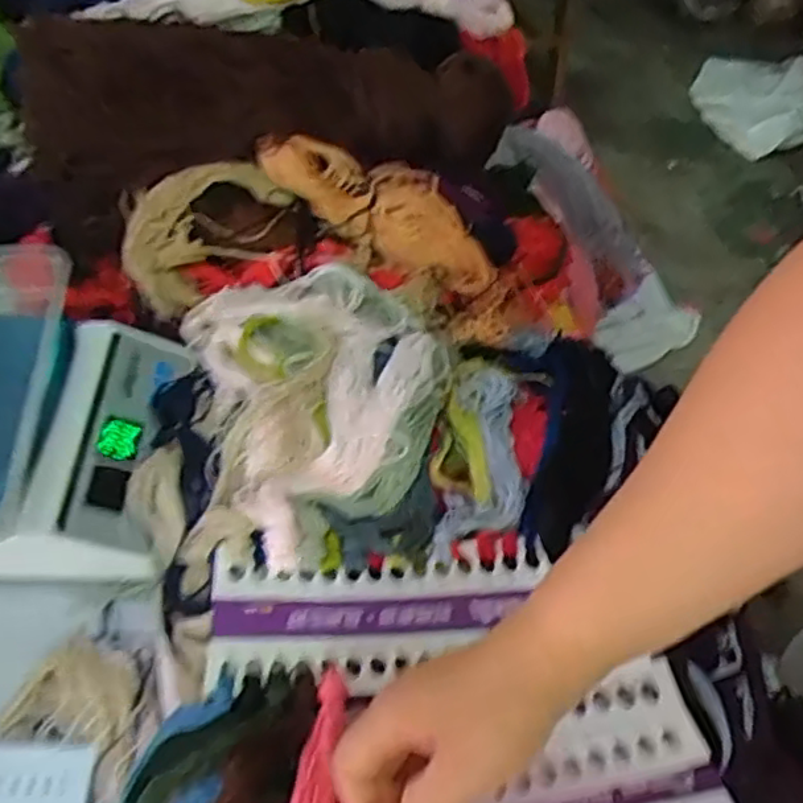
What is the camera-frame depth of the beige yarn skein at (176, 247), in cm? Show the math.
Edge pixels: (259, 168), (139, 295)
Physical size across the view ≈ 14.4 cm
Size in pixels = √((259 − 139)² + (295 − 168)²) = 175 px
Focal length ≈ 800 px
Depth = focal length × physical size ÷ size in pixels = 800 × 14.4 ÷ 175 = 65.8 cm
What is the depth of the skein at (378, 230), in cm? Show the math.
Edge pixels: (268, 139), (496, 343)
Physical size across the view ≈ 25.5 cm
Size in pixels = √((496 − 268)² + (343 − 139)²) = 306 px
Depth = focal length × physical size ÷ size in pixels = 800 × 25.5 ÷ 306 = 66.7 cm
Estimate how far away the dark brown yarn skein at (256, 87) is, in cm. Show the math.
Edge pixels: (35, 177), (490, 61)
Physical size across the view ≈ 39.9 cm
Size in pixels = √((490 − 35)² + (177 − 61)²) = 470 px
Depth = focal length × physical size ÷ size in pixels = 800 × 39.9 ÷ 470 = 67.9 cm
